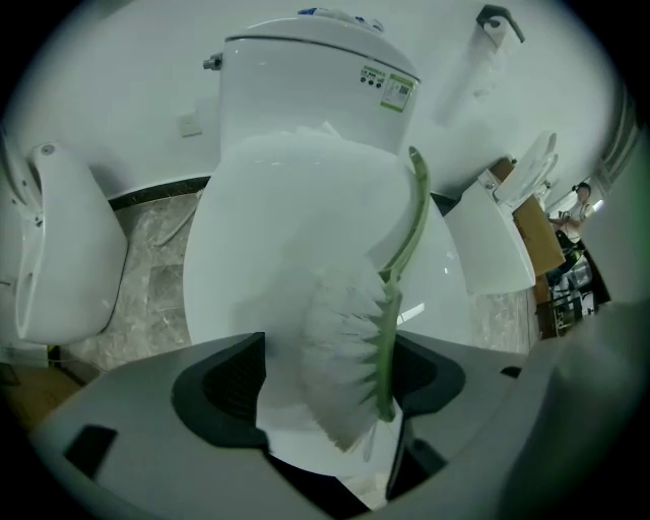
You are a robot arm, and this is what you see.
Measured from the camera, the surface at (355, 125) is 26.3 cm away.
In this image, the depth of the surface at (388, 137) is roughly 28.4 cm.
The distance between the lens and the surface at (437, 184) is 87.8 cm.
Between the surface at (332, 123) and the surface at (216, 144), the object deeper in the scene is the surface at (216, 144).
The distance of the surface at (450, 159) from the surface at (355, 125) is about 86.5 cm.
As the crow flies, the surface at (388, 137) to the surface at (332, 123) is 13.3 cm.
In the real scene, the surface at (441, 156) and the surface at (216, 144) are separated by 113.1 cm, point to point.
